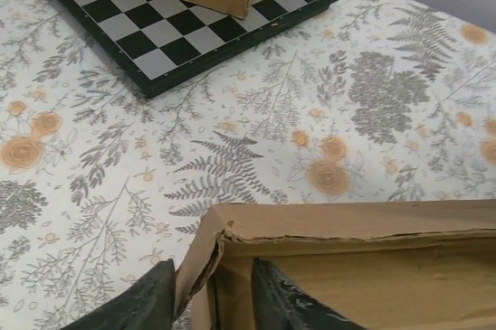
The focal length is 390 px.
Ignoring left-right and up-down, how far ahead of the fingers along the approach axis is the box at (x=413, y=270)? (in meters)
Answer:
0.012 meters
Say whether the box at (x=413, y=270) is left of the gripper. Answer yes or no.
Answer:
no
